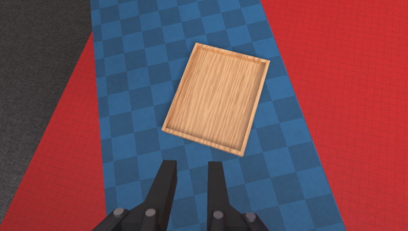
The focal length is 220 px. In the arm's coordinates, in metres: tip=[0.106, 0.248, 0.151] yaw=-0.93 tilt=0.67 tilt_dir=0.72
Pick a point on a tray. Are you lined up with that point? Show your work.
Tray: pixel (217, 98)
Spot straight below the gripper: (208, 178)
Offset right in the picture ≈ 0.012 m
Offset up in the picture ≈ 0.130 m
Picture right, in the arm's axes = (cos(yaw), sin(yaw)) = (cos(-0.93), sin(-0.93)) = (0.598, -0.802)
Picture up, in the arm's axes = (-sin(yaw), cos(yaw)) = (0.802, 0.598)
Move = offset right * picture right + offset up * picture up = 0.012 * (0.598, -0.802) + 0.130 * (0.802, 0.598) = (0.111, 0.068) m
Goal = tip + move = (0.106, 0.248) + (0.111, 0.068) = (0.217, 0.316) m
Distance to move = sqrt(0.111^2 + 0.068^2) = 0.130 m
Lined up (within 0.02 m)? 0.130 >= 0.02, so no
